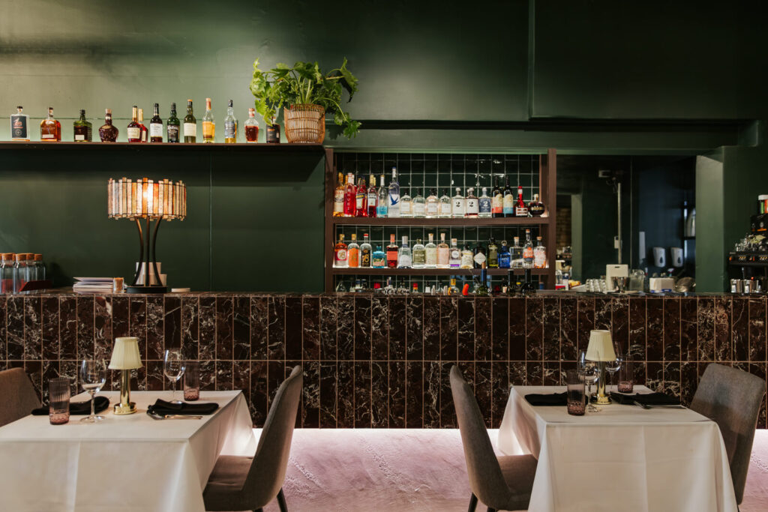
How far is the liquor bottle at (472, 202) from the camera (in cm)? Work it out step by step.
Edge pixels: (472, 187), (471, 218)
Physical size ≈ 24.0 cm
Size in pixels = √((472 − 471)² + (218 − 187)²) = 31 px
Focal length ≈ 570 px
Depth = focal length × physical size / size in pixels = 570 × 24.0 / 31 = 441.3 cm
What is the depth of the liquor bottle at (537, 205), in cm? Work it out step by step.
Edge pixels: (536, 194), (536, 216)
Physical size ≈ 17.5 cm
Size in pixels = 216 − 194 = 22 px
Depth = focal length × physical size / size in pixels = 570 × 17.5 / 22 = 453.4 cm
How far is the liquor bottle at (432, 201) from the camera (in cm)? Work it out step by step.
Edge pixels: (432, 188), (432, 218)
Physical size ≈ 23.4 cm
Size in pixels = 218 − 188 = 30 px
Depth = focal length × physical size / size in pixels = 570 × 23.4 / 30 = 444.6 cm
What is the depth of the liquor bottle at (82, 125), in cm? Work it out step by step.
Edge pixels: (82, 108), (83, 142)
Physical size ≈ 23.6 cm
Size in pixels = √((83 − 82)² + (142 − 108)²) = 34 px
Depth = focal length × physical size / size in pixels = 570 × 23.6 / 34 = 395.6 cm
